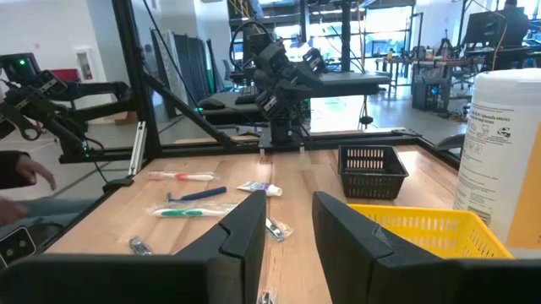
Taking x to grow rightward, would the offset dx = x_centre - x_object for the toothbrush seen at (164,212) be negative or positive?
Positive.

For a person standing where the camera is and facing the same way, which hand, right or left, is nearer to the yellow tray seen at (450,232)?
Right.

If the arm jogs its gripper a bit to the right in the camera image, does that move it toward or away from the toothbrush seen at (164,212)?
Away from.

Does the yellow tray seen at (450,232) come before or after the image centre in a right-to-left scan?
Before.

